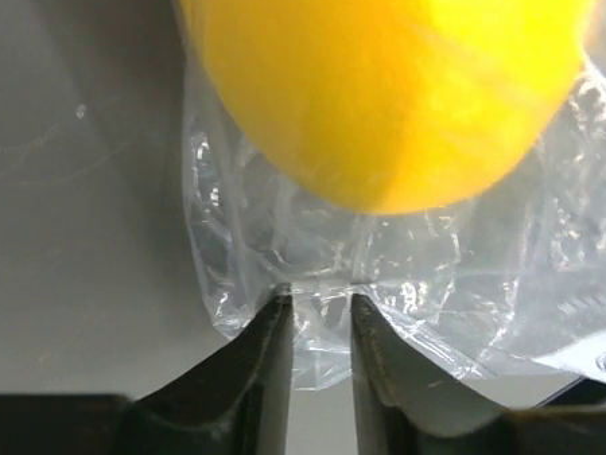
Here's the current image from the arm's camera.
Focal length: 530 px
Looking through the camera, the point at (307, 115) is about 92 millimeters away.
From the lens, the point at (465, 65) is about 85 millimeters away.
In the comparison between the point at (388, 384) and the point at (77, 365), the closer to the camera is the point at (388, 384).
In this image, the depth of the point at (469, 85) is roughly 87 millimeters.
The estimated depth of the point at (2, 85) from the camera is 101 millimeters.
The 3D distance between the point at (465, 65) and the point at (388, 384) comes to 54 millimeters.
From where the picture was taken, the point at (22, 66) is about 101 millimeters away.
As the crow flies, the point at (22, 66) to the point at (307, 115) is 56 millimeters.
